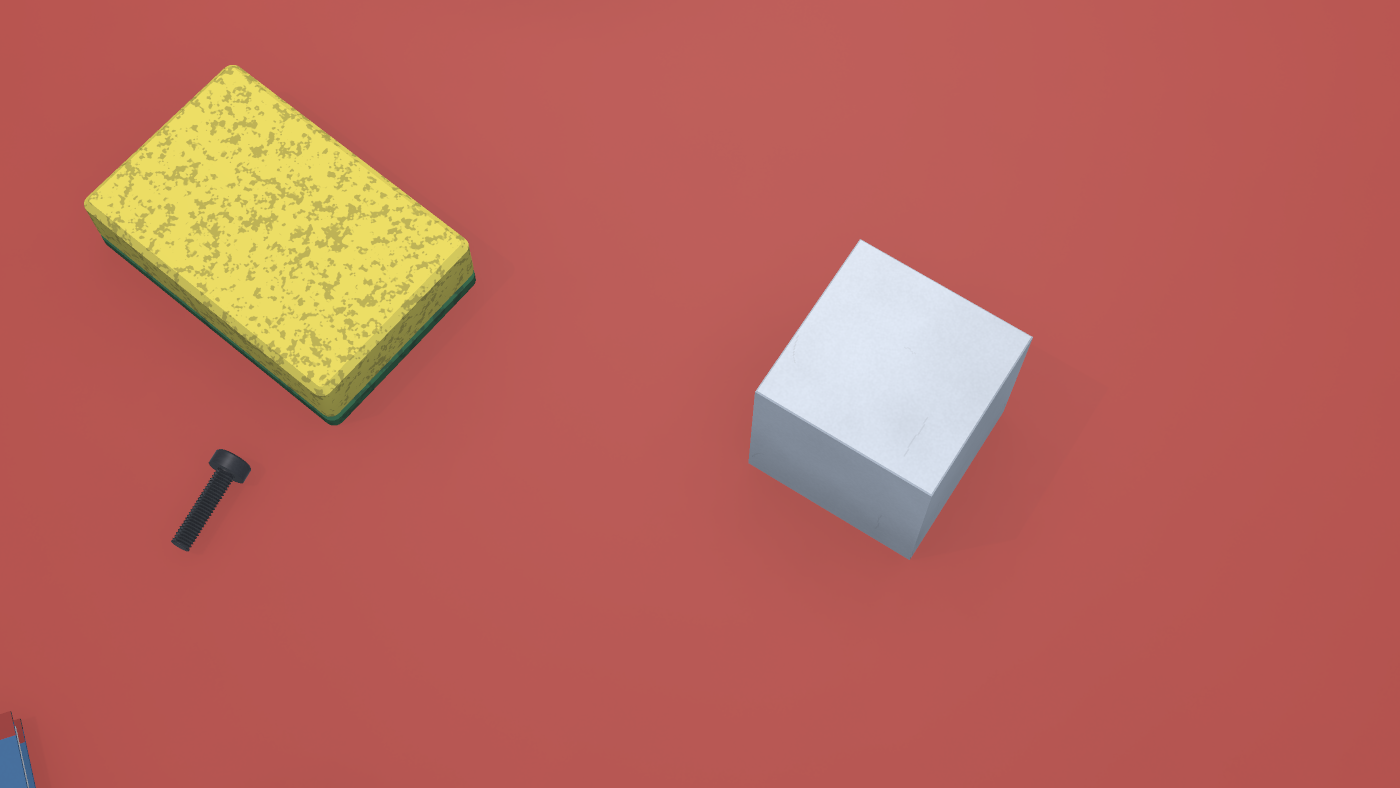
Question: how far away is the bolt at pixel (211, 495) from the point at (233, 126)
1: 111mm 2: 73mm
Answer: 1

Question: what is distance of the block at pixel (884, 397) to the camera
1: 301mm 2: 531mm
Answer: 2

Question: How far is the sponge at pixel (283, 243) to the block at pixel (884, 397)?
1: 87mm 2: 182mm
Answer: 2

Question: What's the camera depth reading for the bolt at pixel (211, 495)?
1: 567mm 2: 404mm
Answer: 1

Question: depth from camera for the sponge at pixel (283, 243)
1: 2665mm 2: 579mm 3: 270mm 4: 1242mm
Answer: 2

